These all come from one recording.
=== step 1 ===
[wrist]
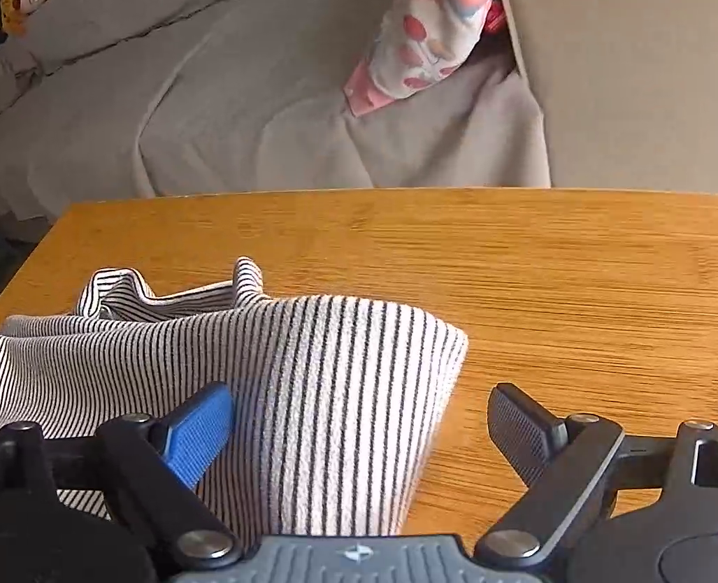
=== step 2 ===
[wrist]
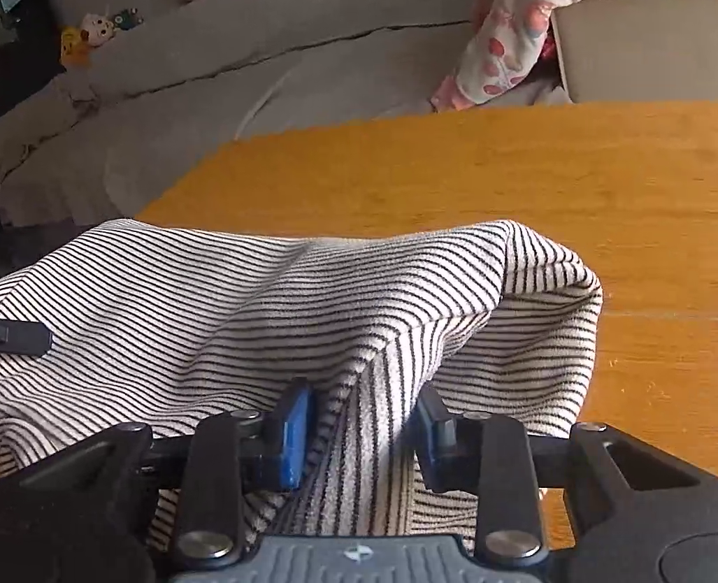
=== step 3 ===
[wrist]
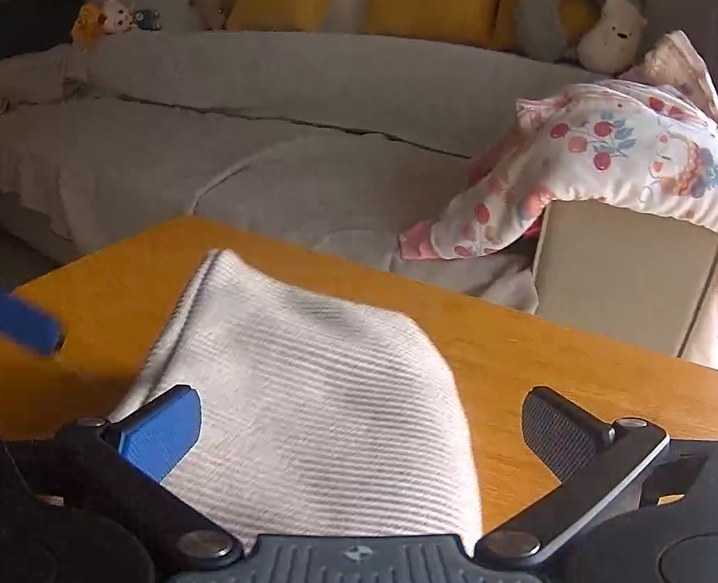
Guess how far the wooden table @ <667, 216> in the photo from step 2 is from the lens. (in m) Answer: Its depth is about 0.260 m.
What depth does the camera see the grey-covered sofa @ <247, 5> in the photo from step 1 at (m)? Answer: Close to 0.906 m.
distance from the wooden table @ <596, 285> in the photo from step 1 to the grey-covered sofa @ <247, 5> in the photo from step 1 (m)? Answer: I get 0.958 m.
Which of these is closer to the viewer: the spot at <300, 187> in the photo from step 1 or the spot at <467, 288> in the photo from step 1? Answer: The spot at <467, 288> in the photo from step 1, I think.
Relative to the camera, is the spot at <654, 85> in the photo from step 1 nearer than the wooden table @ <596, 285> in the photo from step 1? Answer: No
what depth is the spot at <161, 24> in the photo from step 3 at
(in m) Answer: Looks like 1.917 m.
